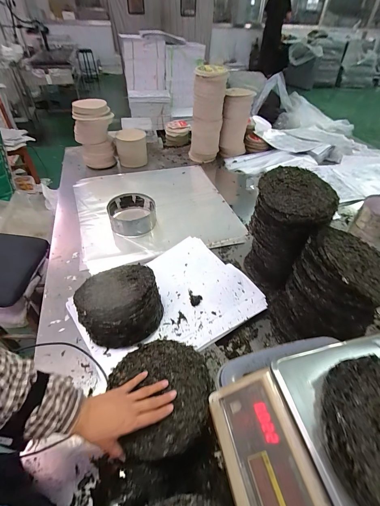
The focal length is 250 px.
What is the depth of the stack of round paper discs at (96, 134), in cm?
128.9
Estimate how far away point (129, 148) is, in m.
1.27
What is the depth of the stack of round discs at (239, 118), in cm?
142.5
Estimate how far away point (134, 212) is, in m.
0.96
